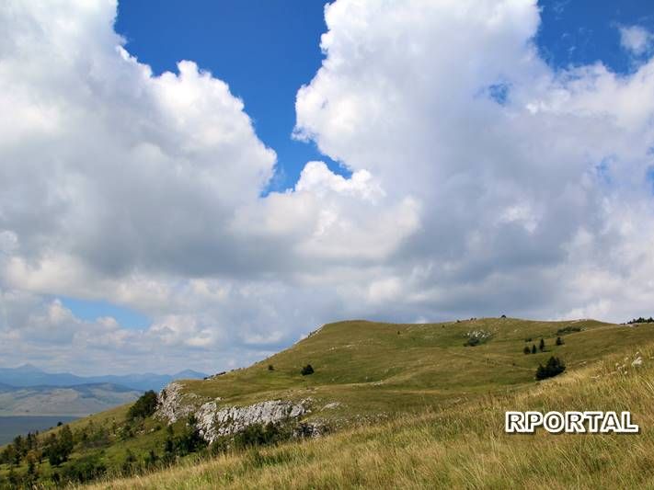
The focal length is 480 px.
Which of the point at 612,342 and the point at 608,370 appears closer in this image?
the point at 608,370

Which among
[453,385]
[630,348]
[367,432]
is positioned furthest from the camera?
[453,385]

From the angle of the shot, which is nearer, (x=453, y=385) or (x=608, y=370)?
(x=608, y=370)

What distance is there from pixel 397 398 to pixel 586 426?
49.9 meters

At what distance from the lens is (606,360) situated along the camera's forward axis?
1941cm

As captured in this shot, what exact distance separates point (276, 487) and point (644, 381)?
923 cm

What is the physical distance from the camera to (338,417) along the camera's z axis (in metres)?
53.2

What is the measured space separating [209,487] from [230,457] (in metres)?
4.98

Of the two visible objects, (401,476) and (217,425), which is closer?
(401,476)

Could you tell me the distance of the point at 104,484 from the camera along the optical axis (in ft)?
49.6

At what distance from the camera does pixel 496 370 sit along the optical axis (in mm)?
71045

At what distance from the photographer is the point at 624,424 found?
8738 millimetres

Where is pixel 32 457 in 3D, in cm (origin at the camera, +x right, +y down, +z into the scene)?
(-4755, 3442, 7871)

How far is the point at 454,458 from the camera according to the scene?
8.72 m

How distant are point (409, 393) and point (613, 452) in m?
55.5

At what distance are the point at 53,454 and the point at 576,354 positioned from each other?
271 feet

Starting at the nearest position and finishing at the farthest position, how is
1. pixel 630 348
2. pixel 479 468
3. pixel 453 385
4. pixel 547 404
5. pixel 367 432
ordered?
pixel 479 468 < pixel 547 404 < pixel 367 432 < pixel 630 348 < pixel 453 385

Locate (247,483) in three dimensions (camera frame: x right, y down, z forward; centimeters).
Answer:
(-163, 492, 995)

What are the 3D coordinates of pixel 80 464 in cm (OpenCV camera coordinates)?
(-3306, 2957, 6523)

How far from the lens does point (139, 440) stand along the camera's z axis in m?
75.6

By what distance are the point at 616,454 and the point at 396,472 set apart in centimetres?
354

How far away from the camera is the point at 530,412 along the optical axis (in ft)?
37.2

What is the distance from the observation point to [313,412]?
58.5m
